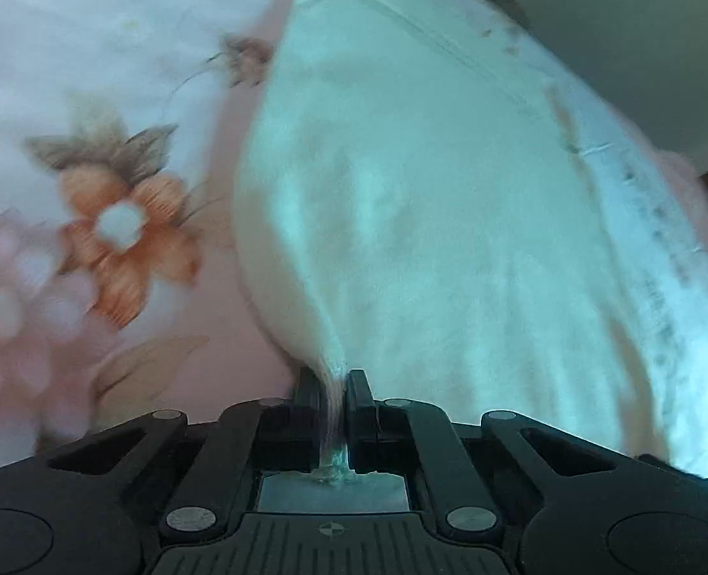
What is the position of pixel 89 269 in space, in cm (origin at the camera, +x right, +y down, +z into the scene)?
(-8.2, -0.5, 13.3)

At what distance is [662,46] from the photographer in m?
1.297

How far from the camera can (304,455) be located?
0.100 m

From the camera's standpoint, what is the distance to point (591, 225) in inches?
16.42

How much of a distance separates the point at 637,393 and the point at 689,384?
19.5 cm

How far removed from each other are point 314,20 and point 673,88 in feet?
5.946

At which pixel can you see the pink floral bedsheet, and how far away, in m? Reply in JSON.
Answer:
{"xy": [11, 144], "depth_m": 0.130}

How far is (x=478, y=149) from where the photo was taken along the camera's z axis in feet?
1.090

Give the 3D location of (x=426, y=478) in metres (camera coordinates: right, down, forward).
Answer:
(0.012, 0.031, 0.074)

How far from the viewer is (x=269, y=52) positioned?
0.244 meters

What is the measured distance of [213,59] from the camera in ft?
0.702

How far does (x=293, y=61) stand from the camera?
0.812 feet

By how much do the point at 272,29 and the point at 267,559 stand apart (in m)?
0.283

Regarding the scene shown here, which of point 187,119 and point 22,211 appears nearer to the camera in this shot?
point 22,211

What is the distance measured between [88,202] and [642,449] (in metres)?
0.367

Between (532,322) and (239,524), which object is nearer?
(239,524)

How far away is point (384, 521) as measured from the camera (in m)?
0.063

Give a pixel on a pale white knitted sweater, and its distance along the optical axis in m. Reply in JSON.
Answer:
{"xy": [428, 207], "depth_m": 0.256}

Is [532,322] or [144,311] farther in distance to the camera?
[532,322]
